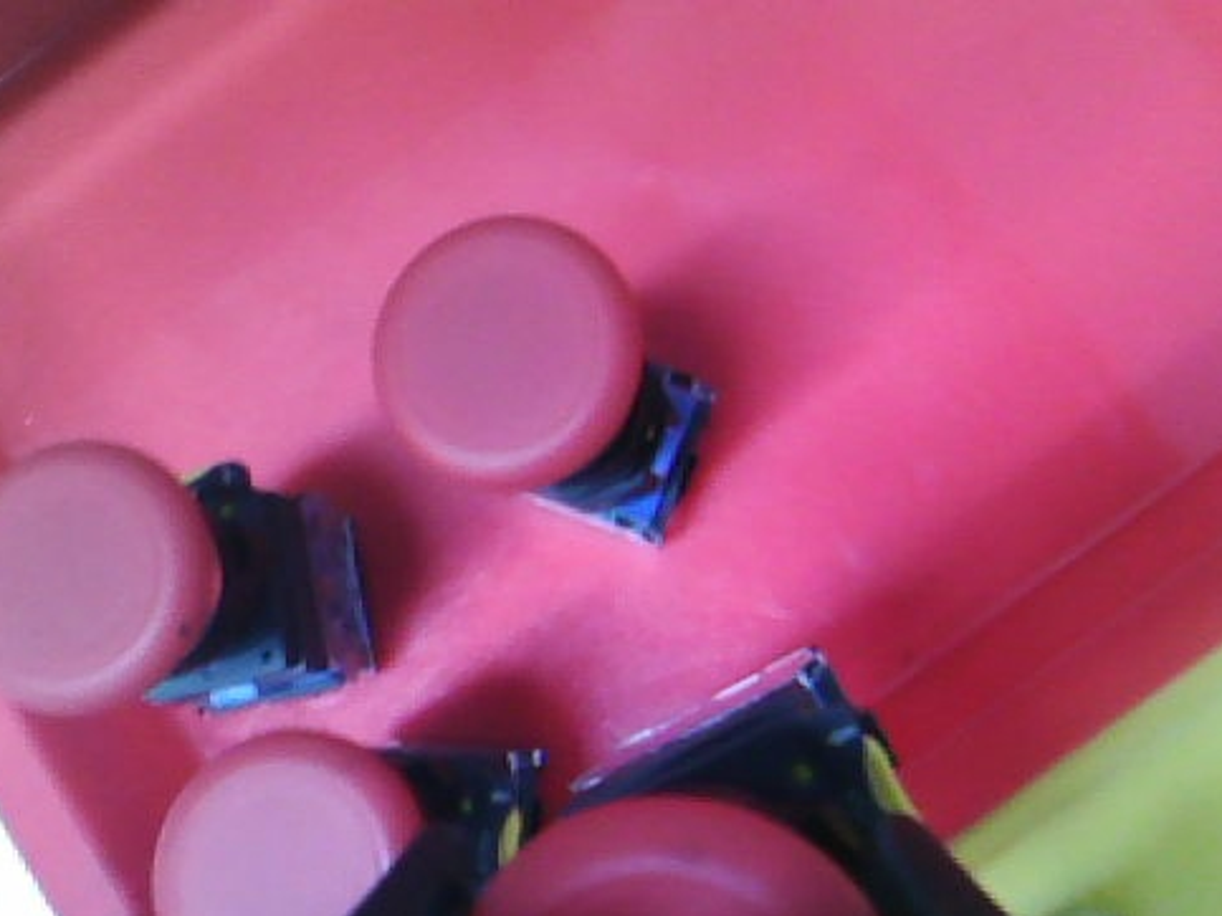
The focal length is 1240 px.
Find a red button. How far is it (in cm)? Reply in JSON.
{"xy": [509, 327], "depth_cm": 17.2}
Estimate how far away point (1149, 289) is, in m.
0.23
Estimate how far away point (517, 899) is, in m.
0.09
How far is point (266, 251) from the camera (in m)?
0.26
